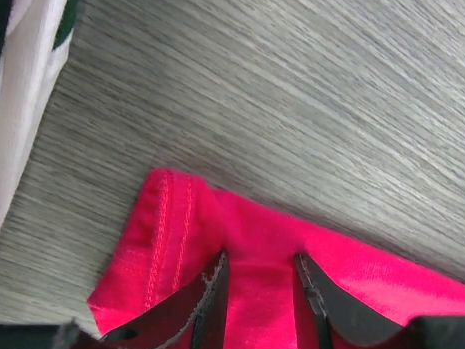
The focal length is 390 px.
left or right from the fingertips to the red cloth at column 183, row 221: Left
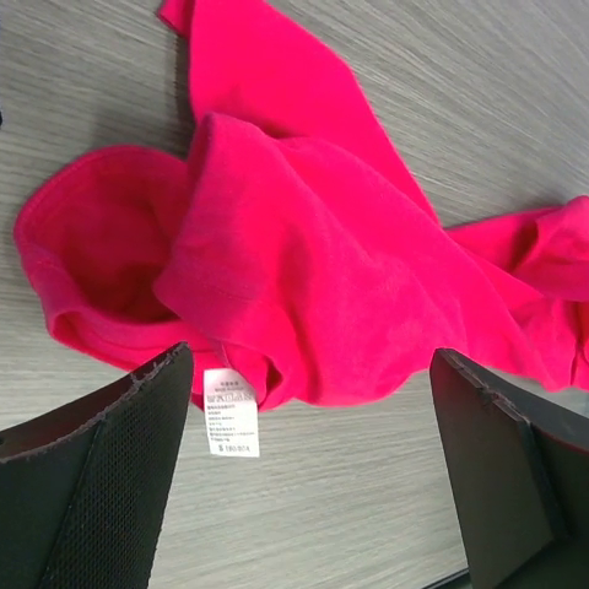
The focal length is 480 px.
left or right from the fingertips to the red cloth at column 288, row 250: Left
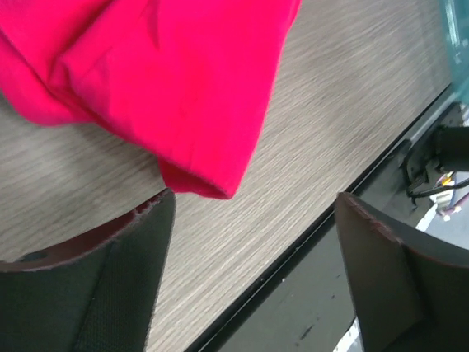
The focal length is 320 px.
left or right from the fingertips to the red cloth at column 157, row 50: Left
